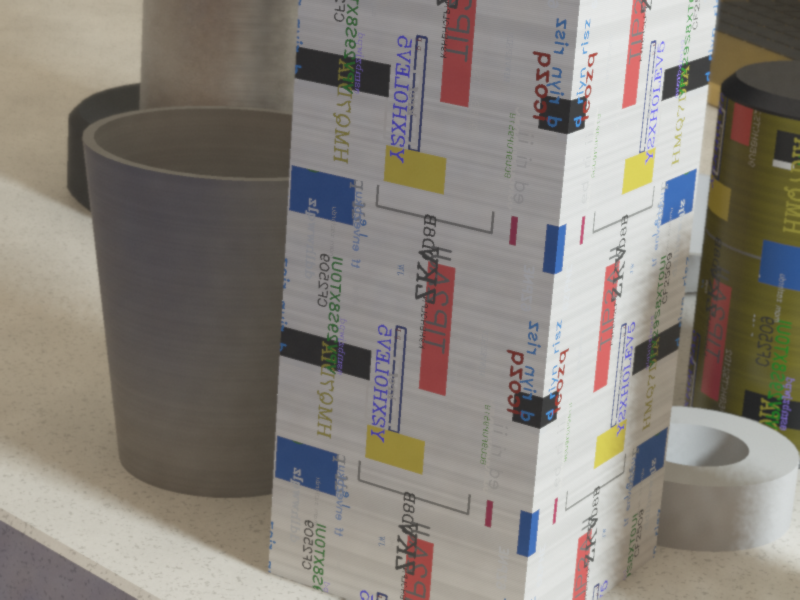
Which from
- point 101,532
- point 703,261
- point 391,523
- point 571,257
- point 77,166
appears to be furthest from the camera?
point 77,166

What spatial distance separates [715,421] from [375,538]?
0.137 metres

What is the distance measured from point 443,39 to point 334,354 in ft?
0.277

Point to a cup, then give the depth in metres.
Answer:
[192,289], 0.569 metres

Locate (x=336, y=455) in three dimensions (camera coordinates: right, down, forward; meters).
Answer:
(-0.016, 0.038, 0.531)

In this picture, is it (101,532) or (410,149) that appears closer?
(410,149)

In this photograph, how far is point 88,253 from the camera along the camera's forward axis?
2.627 feet

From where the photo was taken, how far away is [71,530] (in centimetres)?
56.9

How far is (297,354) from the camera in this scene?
1.740 feet

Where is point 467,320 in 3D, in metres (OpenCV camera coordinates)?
(0.016, 0.005, 0.501)

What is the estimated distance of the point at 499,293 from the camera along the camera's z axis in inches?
19.49

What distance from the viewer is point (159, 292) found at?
1.879 ft

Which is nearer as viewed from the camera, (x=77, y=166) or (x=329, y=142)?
(x=329, y=142)

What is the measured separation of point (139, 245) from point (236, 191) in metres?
0.033

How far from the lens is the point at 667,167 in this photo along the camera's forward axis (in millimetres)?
526

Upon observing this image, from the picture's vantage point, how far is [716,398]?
0.651m

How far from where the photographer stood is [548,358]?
49.3cm

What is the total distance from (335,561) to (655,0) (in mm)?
158
